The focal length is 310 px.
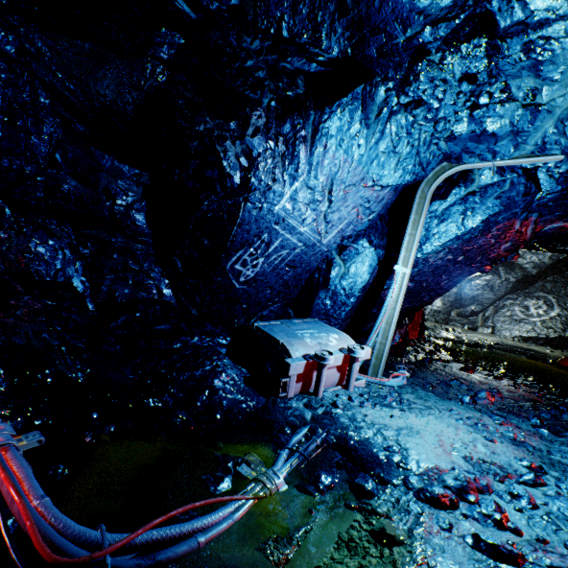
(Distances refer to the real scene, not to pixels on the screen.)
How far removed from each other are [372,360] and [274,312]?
1941 millimetres

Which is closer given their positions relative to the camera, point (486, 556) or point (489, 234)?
point (486, 556)

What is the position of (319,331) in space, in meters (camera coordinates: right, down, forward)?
(0.56, 0.76, 4.96)

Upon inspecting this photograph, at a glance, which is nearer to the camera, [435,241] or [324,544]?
[324,544]

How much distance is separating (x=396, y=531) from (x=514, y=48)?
14.4 ft

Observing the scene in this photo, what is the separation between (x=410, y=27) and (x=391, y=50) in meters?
0.27

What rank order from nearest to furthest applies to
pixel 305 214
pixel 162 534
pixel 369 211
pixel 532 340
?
pixel 162 534
pixel 305 214
pixel 369 211
pixel 532 340

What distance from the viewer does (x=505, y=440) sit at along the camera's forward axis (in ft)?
12.6

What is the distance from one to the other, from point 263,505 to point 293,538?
325mm

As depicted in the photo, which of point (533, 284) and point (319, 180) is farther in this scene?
point (533, 284)

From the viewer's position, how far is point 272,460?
2.83 metres

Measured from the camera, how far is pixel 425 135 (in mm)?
4270

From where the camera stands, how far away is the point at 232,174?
3.83 m

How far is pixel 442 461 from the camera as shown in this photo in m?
3.15

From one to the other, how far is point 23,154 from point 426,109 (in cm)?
481

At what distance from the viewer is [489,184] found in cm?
469

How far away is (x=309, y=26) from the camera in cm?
330

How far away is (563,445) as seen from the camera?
156 inches

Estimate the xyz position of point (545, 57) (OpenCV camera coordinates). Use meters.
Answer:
(2.55, -2.22, 3.02)

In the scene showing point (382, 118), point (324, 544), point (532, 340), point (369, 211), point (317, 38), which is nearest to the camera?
point (324, 544)

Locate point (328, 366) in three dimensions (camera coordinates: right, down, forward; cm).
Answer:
(62, 114, 432)

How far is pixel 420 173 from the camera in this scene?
4709 mm

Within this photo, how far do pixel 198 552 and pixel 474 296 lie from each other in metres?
20.6
